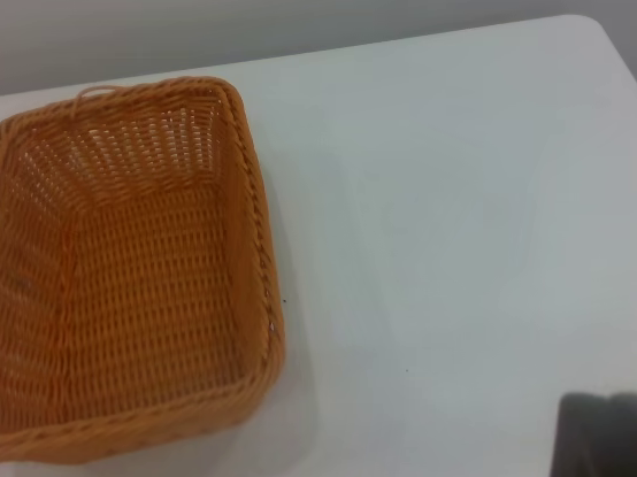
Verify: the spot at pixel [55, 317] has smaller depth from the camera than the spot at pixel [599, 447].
Nope
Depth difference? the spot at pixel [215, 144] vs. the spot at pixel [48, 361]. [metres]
0.082 meters
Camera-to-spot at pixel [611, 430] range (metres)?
0.108 meters
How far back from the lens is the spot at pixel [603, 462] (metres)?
0.099 meters
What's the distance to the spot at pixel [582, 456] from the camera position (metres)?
0.109 meters
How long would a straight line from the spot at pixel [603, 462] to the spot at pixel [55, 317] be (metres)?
0.458 meters
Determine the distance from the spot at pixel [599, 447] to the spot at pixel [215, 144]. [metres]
0.481 meters
